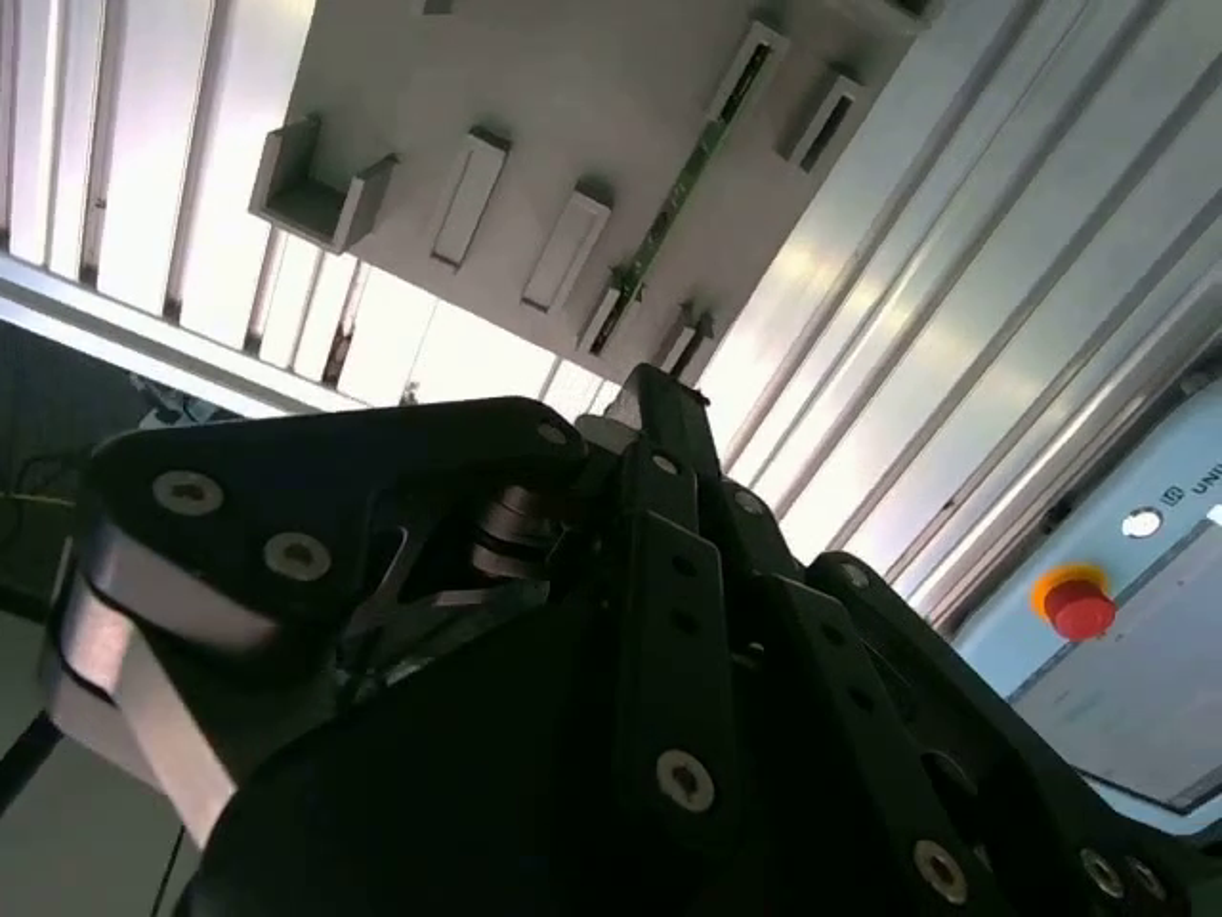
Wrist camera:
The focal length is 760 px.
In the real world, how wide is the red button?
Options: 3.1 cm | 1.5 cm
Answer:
3.1 cm
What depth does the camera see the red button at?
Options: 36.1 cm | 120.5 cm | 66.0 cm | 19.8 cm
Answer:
36.1 cm
